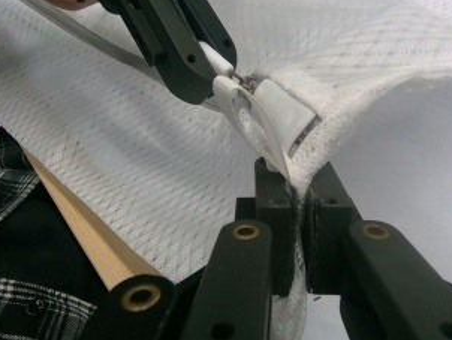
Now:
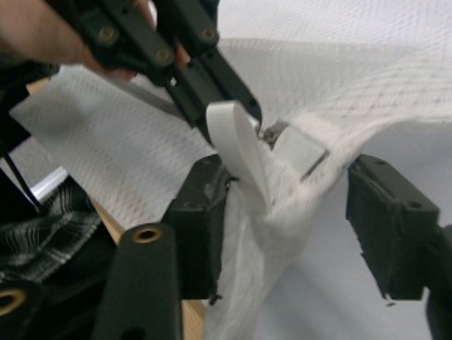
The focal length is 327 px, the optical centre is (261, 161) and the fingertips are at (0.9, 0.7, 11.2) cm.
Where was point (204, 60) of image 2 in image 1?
out of view
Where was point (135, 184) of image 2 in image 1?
[83, 141]
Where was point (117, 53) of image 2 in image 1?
out of view
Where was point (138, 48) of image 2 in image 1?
out of view
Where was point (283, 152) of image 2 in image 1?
[265, 110]
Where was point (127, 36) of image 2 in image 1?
out of view
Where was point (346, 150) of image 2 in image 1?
[342, 117]
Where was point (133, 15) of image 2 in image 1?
out of view
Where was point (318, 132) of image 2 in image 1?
[305, 90]
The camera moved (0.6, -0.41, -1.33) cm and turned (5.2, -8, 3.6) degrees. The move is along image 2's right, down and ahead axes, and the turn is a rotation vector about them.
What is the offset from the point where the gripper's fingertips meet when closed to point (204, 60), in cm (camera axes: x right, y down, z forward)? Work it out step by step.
In image 1: out of view, so can't triangulate
Depth by eye ≈ 14.4 cm
Right of the camera = (x − centre x) × depth ÷ focal length = (204 − 261) × 14.4 ÷ 327 = -2.5 cm
Down from the camera = (y − centre y) × depth ÷ focal length = (60 − 161) × 14.4 ÷ 327 = -4.4 cm
Offset = (right, down, depth) − fingertips = (-2.5, -4.4, 14.4) − (0.9, 0.7, 11.2) = (-3.4, -5.1, 3.2) cm
Is that point where the fingertips would close? no
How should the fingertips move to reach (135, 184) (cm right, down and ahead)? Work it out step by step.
In image 1: (83, 141)
Lens distortion: small
Without the rotation = (83, 141) rotated by (-5.2, 8, -3.6) degrees = (138, 180)
Shift in y = 180 − 184 = -4 px, too small to triangulate
Depth by eye ≈ 22.8 cm
Right of the camera = (x − centre x) × depth ÷ focal length = (135 − 261) × 22.8 ÷ 327 = -8.8 cm
Down from the camera = (y − centre y) × depth ÷ focal length = (184 − 161) × 22.8 ÷ 327 = 1.6 cm
Offset = (right, down, depth) − fingertips = (-8.8, 1.6, 22.8) − (0.9, 0.7, 11.2) = (-9.7, 0.9, 11.6) cm
Is that point where the fingertips would close? no
